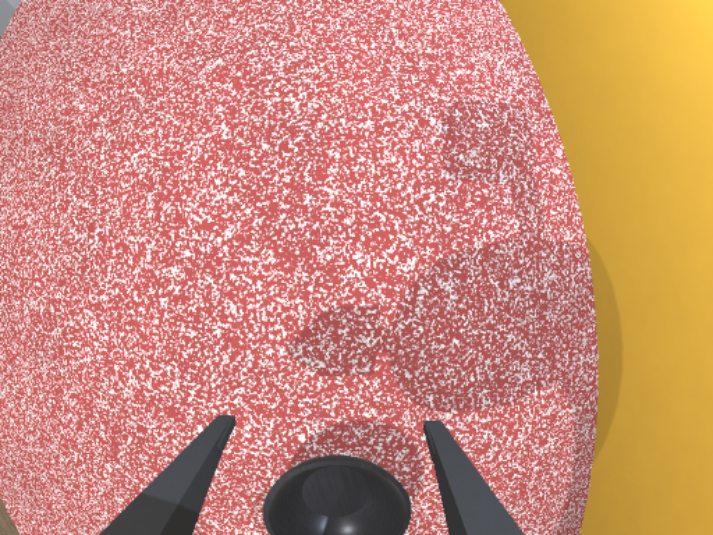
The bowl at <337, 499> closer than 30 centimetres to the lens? yes
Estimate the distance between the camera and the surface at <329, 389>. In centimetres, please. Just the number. 17.6
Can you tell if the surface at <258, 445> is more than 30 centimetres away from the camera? no
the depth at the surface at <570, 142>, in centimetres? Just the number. 50.7
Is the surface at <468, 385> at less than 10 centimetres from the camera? no
